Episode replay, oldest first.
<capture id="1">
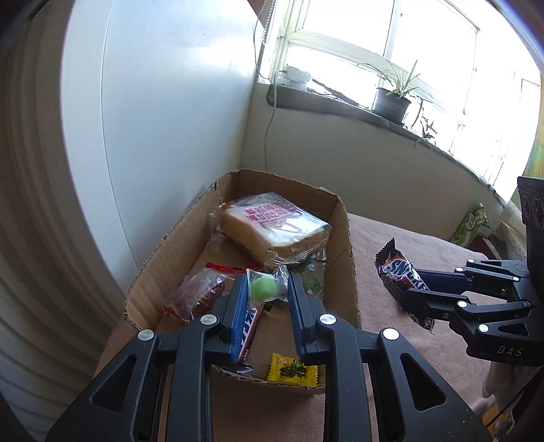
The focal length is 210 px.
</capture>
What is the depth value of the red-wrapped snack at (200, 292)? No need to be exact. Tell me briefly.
About 16 centimeters.
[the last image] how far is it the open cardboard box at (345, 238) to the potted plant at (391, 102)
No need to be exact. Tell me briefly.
Around 68 centimeters.
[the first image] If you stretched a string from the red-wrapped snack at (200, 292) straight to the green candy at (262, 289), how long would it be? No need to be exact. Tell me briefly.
I'd say 7 centimeters.
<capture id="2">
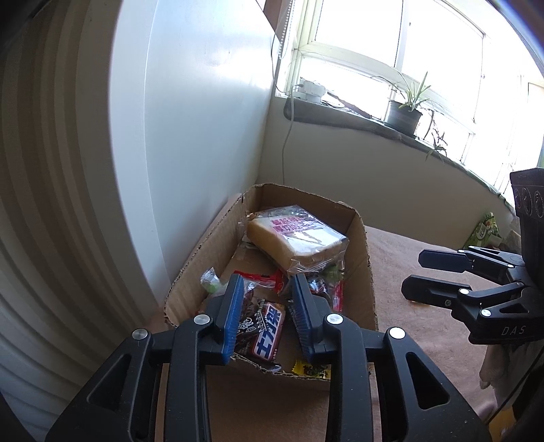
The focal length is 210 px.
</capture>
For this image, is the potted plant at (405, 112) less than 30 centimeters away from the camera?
Nope
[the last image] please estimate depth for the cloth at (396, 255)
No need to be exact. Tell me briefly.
Depth: 33 centimeters.
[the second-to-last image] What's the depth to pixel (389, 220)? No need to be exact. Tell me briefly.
The depth is 82 centimeters.
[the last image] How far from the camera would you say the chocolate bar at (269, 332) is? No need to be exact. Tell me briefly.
Close to 17 centimeters.
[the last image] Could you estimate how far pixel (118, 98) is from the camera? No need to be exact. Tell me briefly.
About 8 centimeters.
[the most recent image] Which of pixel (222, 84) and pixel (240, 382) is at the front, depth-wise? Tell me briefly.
Pixel (240, 382), by the look of it.
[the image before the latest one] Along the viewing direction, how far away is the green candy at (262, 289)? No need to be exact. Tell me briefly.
Roughly 12 centimeters.
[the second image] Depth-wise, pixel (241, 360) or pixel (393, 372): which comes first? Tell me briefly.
Pixel (393, 372), I think.
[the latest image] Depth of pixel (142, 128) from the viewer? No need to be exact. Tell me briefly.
Around 12 centimeters.
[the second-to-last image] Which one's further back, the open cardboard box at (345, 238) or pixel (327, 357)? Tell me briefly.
Farther: the open cardboard box at (345, 238)
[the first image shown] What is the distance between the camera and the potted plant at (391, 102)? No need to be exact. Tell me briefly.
Approximately 57 centimeters.
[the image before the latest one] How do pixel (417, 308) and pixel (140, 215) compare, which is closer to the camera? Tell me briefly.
It looks like pixel (417, 308) is nearer.
